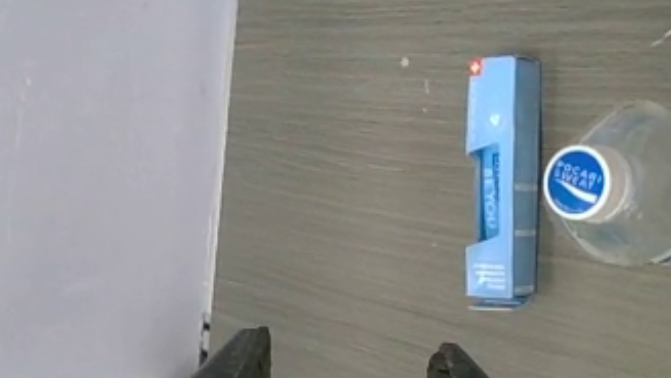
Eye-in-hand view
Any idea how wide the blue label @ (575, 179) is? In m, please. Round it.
0.02 metres
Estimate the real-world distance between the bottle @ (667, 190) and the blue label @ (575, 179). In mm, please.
40 millimetres
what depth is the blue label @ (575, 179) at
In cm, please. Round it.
31 centimetres
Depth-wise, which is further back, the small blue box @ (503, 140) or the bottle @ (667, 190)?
The small blue box
